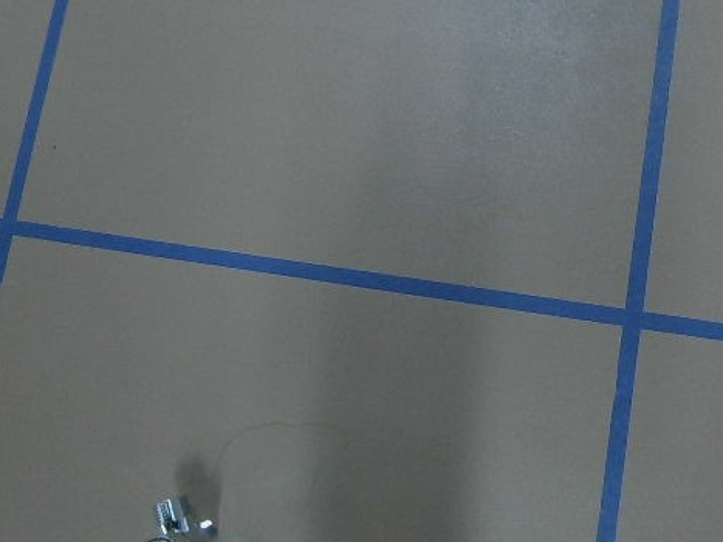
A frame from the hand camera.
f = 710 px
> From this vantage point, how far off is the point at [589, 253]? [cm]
The camera is 41.3 cm from the point at [589, 253].
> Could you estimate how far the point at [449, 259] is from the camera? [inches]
The camera is 16.8 in from the point at [449, 259].
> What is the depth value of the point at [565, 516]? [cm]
I'd say 39.9 cm.
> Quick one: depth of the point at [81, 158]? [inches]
Roughly 18.8 in.
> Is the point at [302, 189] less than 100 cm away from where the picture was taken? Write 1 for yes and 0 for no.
1
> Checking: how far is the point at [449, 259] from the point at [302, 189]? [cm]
Looks like 10.2 cm.
